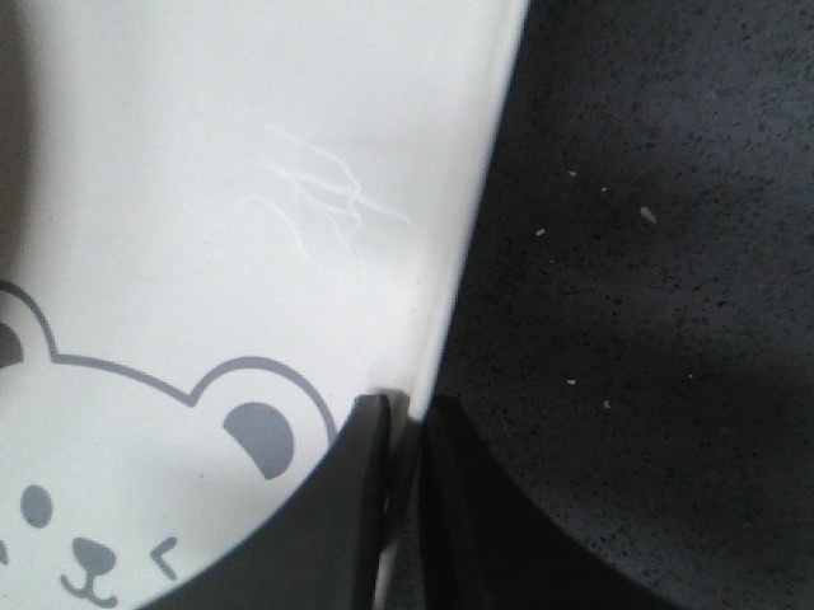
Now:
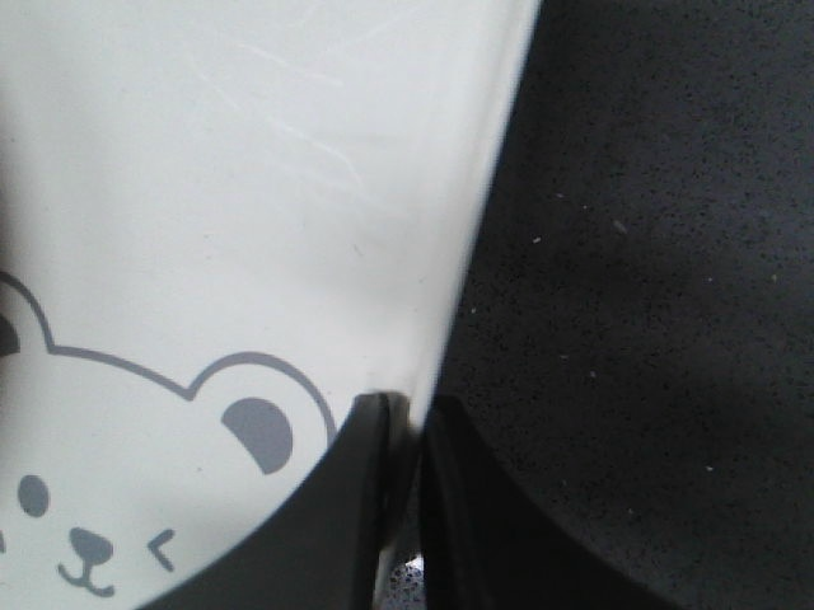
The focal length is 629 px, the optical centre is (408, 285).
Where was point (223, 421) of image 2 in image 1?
moved
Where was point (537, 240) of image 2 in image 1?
[541, 232]
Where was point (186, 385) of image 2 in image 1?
moved
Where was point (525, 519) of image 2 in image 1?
on the gripper
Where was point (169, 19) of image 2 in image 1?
out of view
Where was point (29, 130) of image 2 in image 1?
out of view
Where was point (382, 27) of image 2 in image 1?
out of view
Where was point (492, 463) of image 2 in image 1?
on the gripper
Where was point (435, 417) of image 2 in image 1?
on the gripper
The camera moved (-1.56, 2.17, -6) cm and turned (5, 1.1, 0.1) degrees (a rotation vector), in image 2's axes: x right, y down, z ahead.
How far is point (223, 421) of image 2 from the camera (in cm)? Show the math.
In image 1: it moved, so can't triangulate
Estimated depth ~ 13.6 cm
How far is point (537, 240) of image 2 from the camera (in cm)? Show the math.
In image 1: (541, 232)
Lens distortion: small
Corrected for the turn = (541, 232) rotated by (-5, -1.1, -0.1) degrees = (528, 287)
Disparity in y = 287 - 240 = 47 px
Pixels from centre = 287 - 285 = 2 px
Depth = (focal length * move down - pixels from centre * move ahead) / disparity = (629 * 2.17 - 2 * (-6)) / 47 = (1364.93 - (-12)) / 47 = 1376.93 / 47 = 29.3 cm
